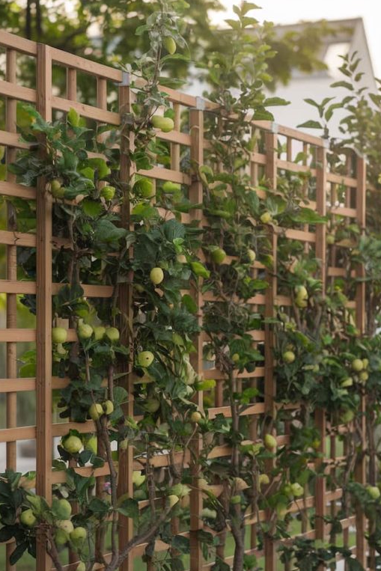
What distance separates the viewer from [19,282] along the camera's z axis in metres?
3.68

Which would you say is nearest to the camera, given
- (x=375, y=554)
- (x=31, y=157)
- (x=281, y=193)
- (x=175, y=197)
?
(x=31, y=157)

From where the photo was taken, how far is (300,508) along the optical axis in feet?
18.4

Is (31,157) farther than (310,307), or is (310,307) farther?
(310,307)

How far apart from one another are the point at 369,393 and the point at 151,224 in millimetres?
2506

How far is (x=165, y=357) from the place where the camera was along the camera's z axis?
421 cm

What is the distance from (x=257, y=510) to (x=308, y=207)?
1620 mm

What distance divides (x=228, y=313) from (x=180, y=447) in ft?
2.43

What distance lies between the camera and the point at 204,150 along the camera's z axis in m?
4.92

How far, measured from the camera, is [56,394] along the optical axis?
3901 mm

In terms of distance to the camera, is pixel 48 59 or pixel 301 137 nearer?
pixel 48 59

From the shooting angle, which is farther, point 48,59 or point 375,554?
point 375,554

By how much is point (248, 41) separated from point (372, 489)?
260 cm

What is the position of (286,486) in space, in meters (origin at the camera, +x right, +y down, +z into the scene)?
(0.46, 0.96, 5.19)

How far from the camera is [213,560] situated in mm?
5593

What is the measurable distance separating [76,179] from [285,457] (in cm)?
221

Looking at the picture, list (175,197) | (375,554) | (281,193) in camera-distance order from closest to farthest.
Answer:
(175,197)
(281,193)
(375,554)

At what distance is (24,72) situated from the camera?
28.5 feet

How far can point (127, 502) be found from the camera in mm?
4002

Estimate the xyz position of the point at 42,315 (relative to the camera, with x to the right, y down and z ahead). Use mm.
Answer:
(-507, 102, 3737)

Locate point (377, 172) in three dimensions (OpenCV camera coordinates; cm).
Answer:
(114, -69, 666)

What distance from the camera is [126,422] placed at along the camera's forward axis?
401 cm

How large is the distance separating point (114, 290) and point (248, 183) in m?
1.17
